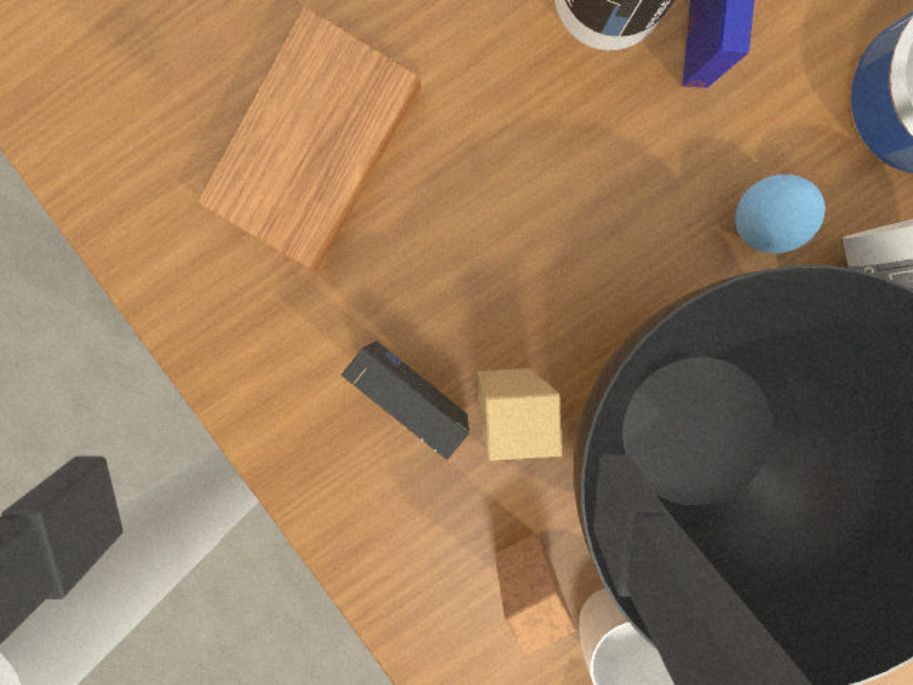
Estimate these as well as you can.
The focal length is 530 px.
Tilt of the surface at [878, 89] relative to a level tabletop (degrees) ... 90
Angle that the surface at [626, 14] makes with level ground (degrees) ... 90
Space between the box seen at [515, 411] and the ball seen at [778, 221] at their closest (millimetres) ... 131
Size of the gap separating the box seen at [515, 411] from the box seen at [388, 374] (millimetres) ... 7
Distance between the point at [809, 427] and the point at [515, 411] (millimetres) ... 185
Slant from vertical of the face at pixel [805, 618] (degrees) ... 17
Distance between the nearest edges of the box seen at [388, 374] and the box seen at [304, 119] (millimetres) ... 51
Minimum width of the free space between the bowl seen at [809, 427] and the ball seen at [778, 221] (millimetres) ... 32
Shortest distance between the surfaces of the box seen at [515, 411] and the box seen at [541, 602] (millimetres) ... 70
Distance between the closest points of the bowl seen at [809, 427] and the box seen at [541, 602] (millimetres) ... 24
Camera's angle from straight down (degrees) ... 4
